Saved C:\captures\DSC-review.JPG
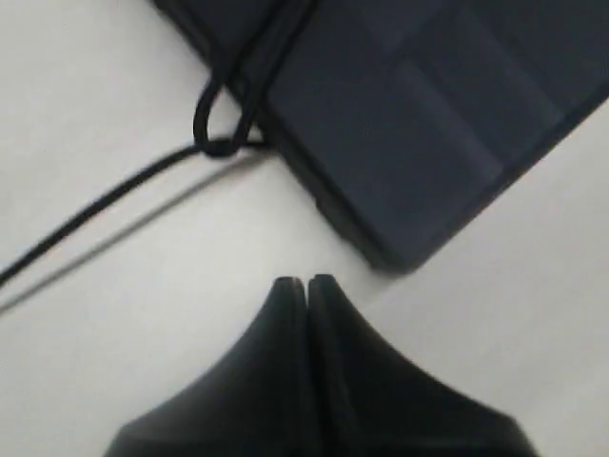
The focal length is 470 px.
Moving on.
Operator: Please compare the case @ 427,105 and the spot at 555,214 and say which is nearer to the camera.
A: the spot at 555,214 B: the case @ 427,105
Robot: B
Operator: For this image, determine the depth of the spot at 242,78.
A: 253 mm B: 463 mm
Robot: A
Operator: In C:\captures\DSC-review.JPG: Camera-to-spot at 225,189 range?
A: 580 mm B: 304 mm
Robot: B
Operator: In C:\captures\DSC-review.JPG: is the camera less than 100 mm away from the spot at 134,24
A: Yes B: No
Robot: B
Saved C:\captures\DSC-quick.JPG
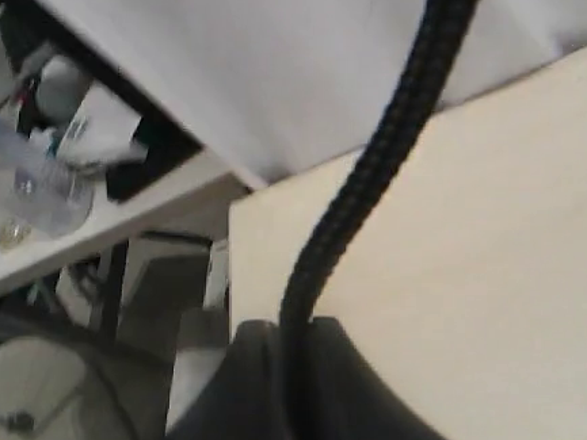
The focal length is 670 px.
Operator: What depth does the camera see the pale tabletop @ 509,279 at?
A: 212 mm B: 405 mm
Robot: B
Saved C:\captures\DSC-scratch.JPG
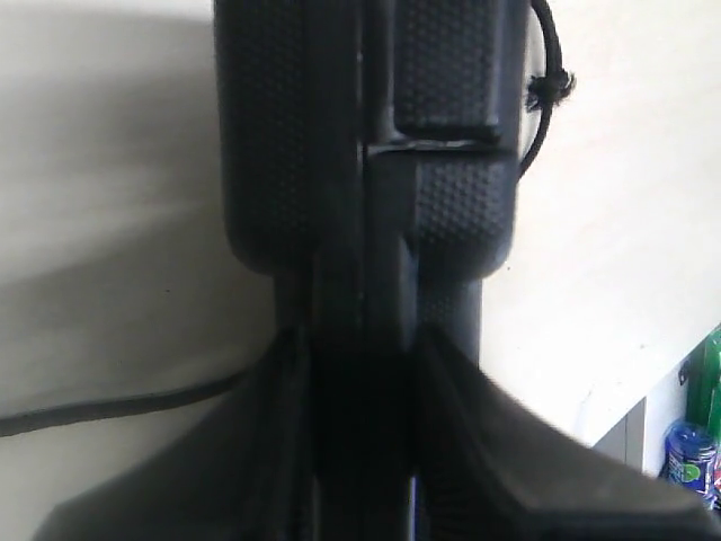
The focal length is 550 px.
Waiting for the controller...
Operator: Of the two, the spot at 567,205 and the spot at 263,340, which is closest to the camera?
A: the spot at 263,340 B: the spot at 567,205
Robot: A
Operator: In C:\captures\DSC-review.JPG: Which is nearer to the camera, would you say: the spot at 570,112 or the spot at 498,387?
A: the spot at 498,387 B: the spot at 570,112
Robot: B
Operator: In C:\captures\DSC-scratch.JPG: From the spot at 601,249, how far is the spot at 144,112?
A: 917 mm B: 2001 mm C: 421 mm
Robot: C
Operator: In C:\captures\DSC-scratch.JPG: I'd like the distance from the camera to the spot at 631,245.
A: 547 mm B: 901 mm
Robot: A
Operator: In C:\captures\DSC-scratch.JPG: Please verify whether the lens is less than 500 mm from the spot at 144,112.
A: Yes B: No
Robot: A
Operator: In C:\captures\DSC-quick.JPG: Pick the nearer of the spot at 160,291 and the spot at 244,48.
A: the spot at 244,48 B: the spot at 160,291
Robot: A
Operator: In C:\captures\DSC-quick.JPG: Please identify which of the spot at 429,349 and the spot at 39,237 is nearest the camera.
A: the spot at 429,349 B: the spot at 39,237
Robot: A
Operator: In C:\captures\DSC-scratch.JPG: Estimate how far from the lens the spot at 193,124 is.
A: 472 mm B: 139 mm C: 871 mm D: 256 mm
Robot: D
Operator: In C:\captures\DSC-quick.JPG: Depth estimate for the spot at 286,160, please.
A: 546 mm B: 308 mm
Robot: A
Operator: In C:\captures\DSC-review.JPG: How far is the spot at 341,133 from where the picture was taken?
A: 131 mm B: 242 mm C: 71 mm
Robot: B
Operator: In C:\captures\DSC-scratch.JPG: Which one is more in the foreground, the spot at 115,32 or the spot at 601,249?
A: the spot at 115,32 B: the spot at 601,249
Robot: A
